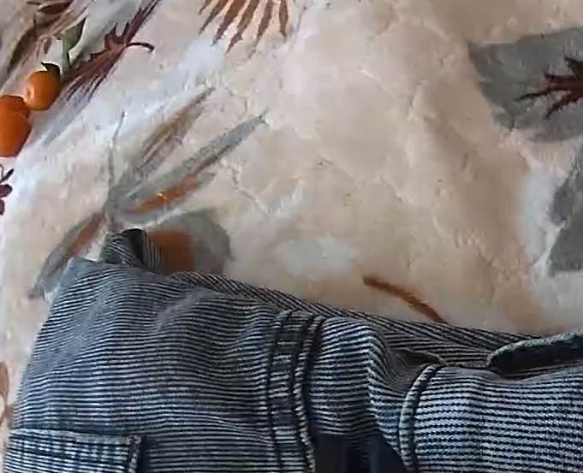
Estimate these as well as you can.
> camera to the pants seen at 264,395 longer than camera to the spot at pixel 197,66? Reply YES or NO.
NO
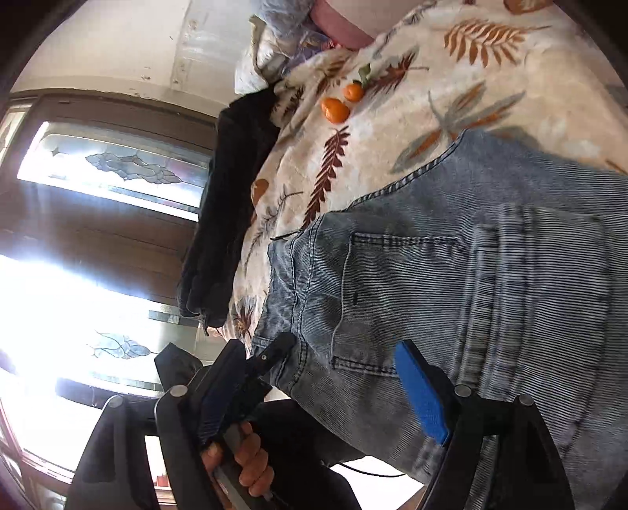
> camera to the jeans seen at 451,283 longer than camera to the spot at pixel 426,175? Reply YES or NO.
NO
